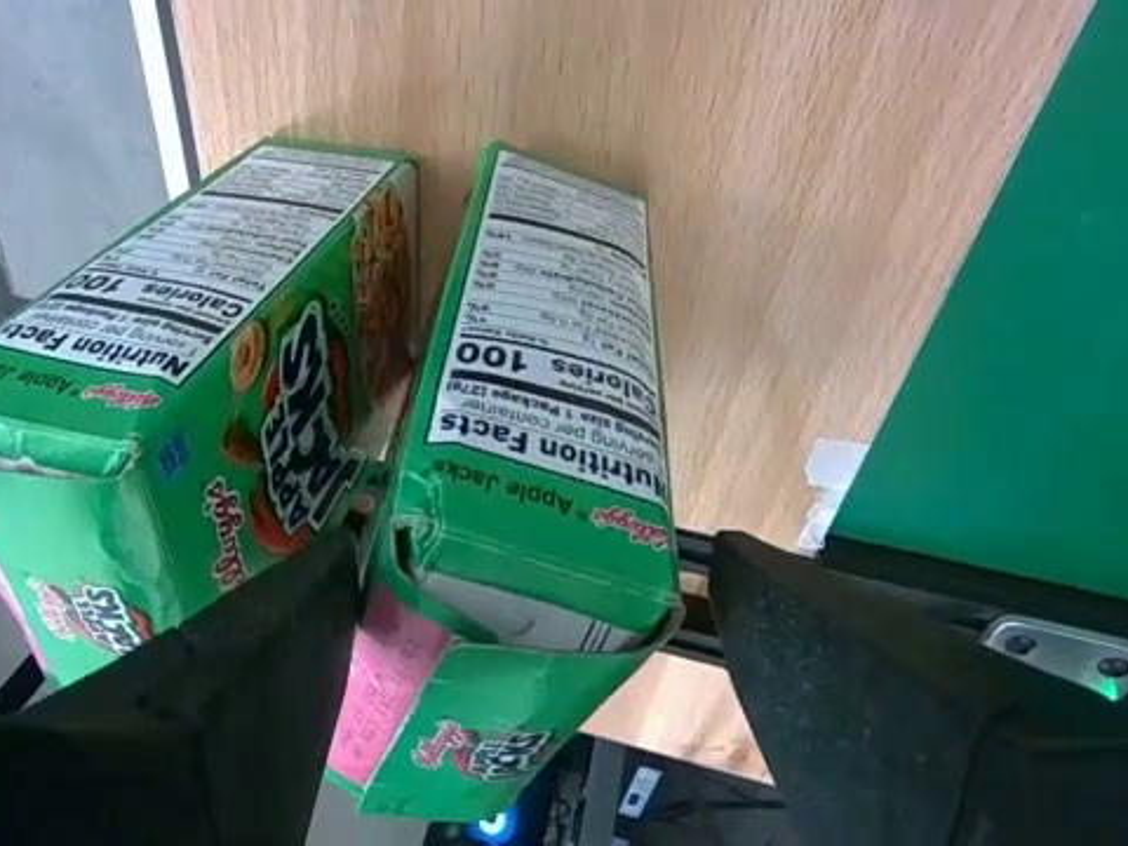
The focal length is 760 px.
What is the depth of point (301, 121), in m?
0.19
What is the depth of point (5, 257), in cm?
145.3
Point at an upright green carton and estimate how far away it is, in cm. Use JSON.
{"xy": [546, 424], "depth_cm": 10.6}
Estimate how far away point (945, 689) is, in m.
0.06
